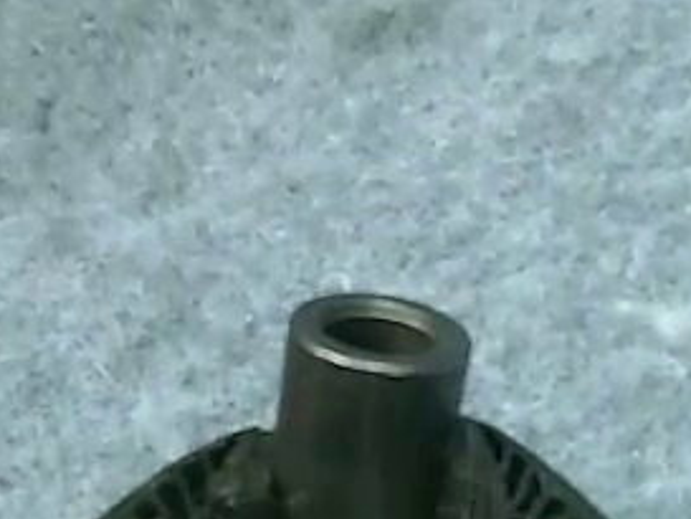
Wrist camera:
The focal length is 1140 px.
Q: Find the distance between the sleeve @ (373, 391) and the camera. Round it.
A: 4 inches
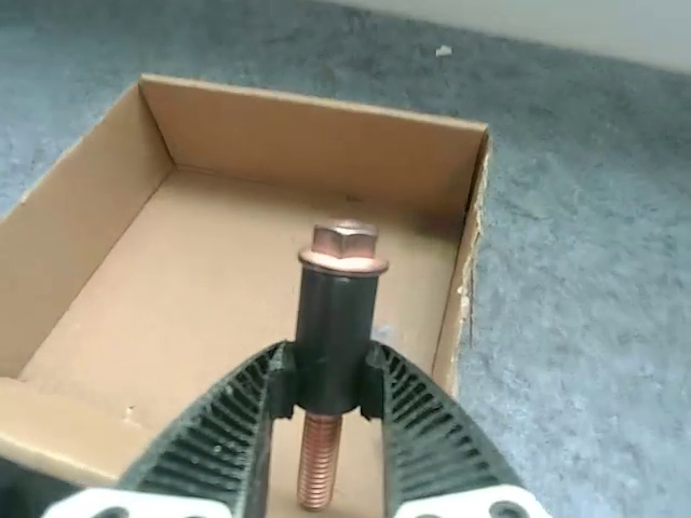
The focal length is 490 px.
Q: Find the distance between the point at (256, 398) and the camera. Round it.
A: 4 inches
